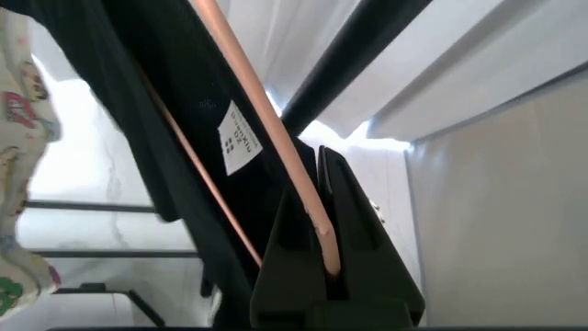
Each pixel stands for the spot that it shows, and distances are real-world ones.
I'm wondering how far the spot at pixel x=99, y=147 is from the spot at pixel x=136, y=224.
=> 0.297 m
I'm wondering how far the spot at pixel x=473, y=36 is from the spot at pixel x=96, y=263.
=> 1.223 m
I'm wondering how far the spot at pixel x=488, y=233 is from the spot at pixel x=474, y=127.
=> 0.394 m
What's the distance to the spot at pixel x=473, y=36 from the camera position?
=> 0.657 m
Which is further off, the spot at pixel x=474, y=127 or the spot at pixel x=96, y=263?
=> The spot at pixel x=474, y=127
